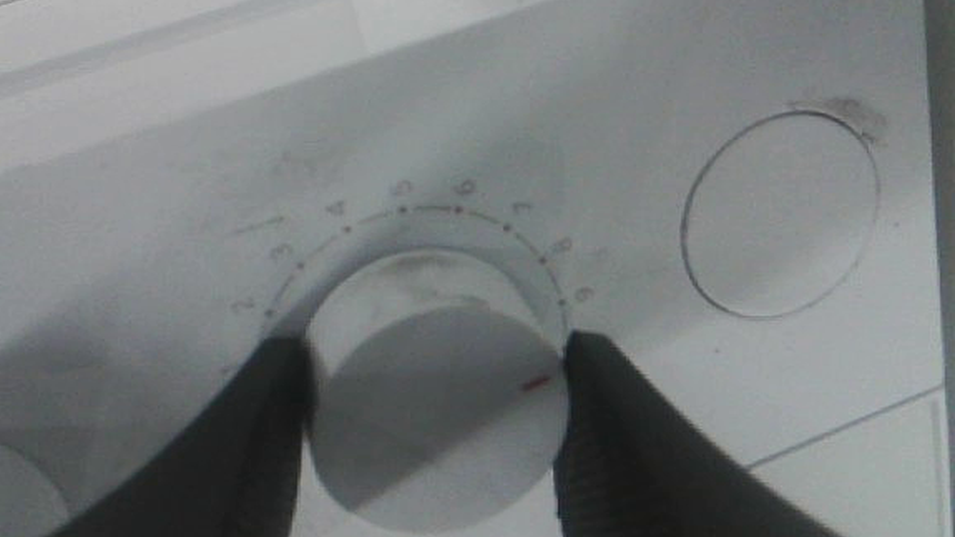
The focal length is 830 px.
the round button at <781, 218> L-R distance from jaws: 5.8 cm to the right
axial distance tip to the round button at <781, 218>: 2.2 cm
